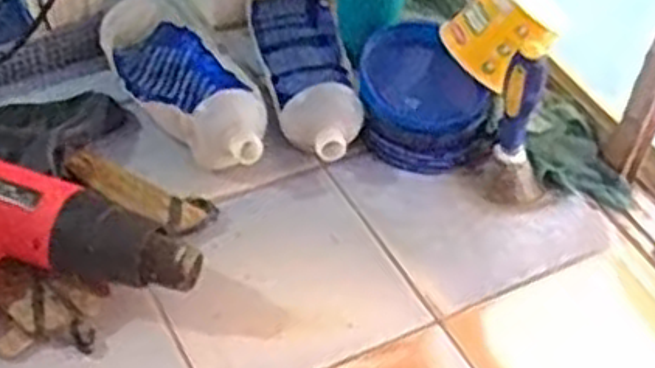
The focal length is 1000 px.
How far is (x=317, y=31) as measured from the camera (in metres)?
1.022

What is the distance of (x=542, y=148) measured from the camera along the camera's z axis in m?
0.943

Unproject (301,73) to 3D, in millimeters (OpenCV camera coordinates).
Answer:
(-25, -109, 994)

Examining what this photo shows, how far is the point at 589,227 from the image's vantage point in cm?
90.4

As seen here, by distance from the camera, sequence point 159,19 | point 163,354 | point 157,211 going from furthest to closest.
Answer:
point 159,19 > point 157,211 > point 163,354

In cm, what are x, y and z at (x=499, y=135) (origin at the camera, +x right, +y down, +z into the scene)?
(15.5, -4.4, 91.7)

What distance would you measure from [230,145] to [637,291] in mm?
363

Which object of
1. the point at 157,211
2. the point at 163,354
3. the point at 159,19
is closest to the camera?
the point at 163,354

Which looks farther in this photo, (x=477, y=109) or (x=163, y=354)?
(x=477, y=109)

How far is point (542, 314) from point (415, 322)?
0.105m

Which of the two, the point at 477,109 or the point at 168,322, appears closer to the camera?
the point at 168,322

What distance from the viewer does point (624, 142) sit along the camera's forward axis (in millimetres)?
922

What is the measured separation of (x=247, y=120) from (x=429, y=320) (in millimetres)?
246

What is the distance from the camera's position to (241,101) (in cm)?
89.7

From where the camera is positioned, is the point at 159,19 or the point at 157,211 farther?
the point at 159,19

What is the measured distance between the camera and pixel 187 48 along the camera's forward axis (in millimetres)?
1012

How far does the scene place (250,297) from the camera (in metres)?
0.844

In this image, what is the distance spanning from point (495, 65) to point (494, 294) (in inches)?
8.28

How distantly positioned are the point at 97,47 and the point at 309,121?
247mm

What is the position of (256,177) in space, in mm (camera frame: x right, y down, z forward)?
(-66, -6, 930)

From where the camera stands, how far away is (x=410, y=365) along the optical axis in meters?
0.797

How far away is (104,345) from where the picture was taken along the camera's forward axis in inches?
31.21

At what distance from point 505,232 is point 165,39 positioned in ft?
1.283
